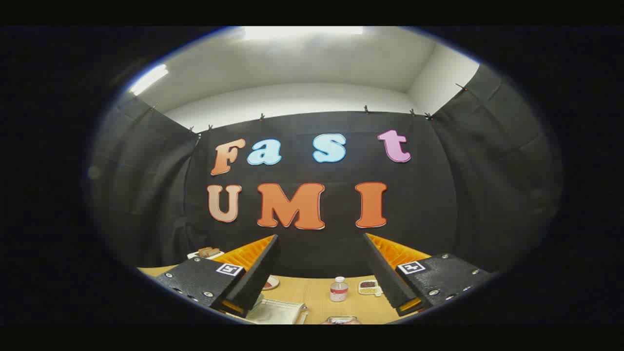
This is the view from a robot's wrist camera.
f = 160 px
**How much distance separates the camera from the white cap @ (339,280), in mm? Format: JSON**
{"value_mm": 423}

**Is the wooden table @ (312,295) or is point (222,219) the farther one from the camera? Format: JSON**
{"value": "point (222,219)"}

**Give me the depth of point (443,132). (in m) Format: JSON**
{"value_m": 0.757}

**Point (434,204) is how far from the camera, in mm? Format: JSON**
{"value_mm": 703}

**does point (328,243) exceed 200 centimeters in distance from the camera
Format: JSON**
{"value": false}

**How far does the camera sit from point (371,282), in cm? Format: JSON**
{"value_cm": 56.9}

